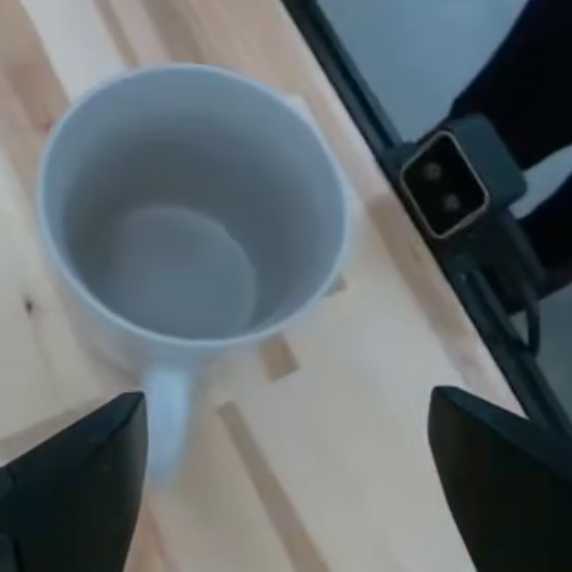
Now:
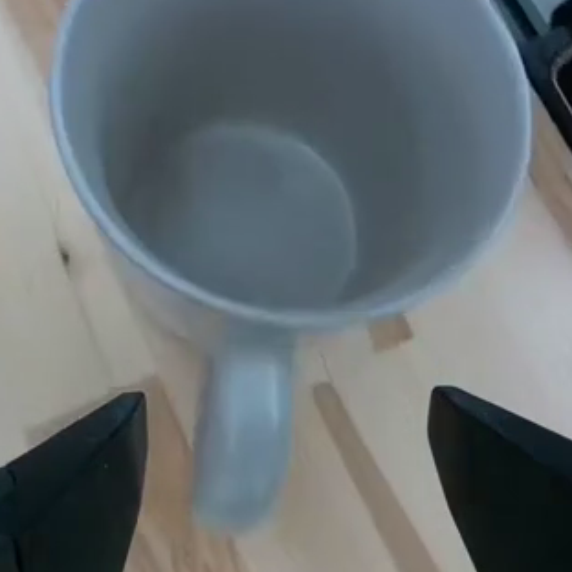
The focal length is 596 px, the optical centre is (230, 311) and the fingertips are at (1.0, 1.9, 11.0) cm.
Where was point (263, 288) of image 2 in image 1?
[183, 322]
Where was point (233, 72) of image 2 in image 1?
[161, 173]
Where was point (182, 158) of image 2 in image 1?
[123, 230]
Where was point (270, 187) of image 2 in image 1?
[186, 251]
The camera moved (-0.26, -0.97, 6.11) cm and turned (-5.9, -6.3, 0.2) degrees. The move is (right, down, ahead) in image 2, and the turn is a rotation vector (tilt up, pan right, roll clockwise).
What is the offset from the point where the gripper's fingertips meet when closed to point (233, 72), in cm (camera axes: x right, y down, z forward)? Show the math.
Same point in image 1: (161, 173)
Lens distortion: small
With the camera's turn undone = (161, 173) rotated by (5.9, 6.3, -0.2) degrees = (225, 108)
Parallax in y = 108 - 72 = 36 px
Pixels from centre = 108 - 311 = -203 px
Depth = (focal length * move down - pixels from centre * move ahead) / parallax = (596 * (-0.97) - (-203) * 6.11) / 36 = (-578.12 - (-1240.33)) / 36 = 662.21 / 36 = 18.4 cm
Right of the camera = (x - centre x) * depth / focal length = (233 - 230) * 18.4 / 596 = 0.1 cm
Down from the camera = (y - centre y) * depth / focal length = (72 - 311) * 18.4 / 596 = -7.4 cm
Offset = (right, down, depth) - fingertips = (0.1, -7.4, 18.4) - (1.0, 1.9, 11.0) = (-0.9, -9.3, 7.4) cm
Between the fingers? no
